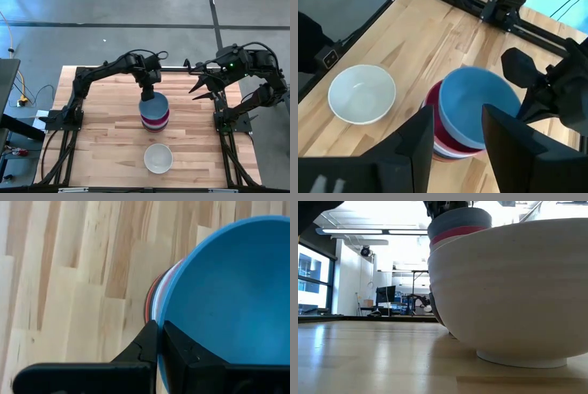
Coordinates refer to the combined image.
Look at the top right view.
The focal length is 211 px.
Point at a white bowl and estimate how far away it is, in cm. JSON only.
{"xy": [362, 94], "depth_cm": 52.6}
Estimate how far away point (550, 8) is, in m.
2.40
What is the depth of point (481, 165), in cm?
52.4
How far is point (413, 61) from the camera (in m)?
0.64
